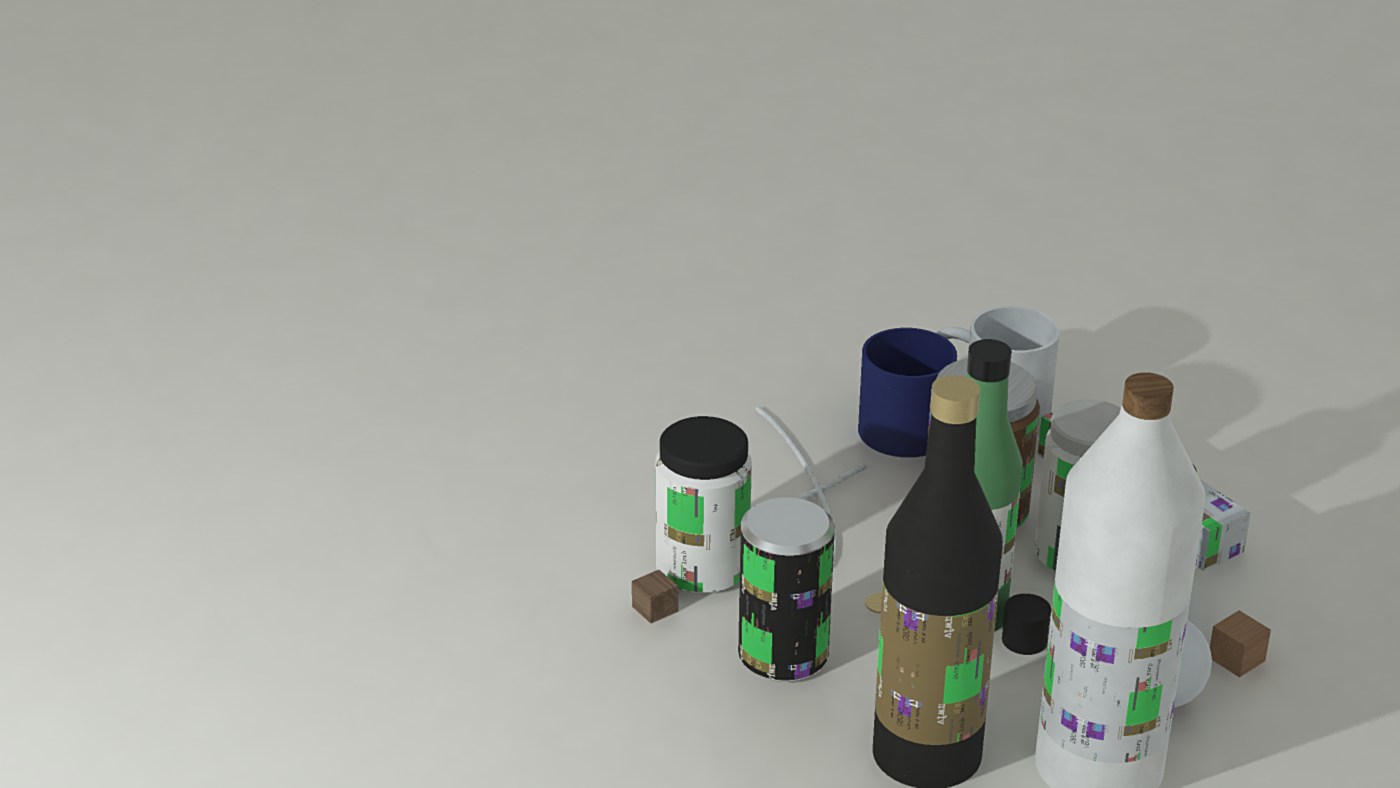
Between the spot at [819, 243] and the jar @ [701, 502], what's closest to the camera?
The jar @ [701, 502].
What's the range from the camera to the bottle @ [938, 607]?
1.53 meters.
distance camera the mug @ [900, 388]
1.91 meters.
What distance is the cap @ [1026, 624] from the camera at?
1.72 meters.
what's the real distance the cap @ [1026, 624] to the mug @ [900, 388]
0.27 meters.
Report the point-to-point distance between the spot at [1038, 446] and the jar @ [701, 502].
0.35 meters.
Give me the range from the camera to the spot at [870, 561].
1.83 meters.
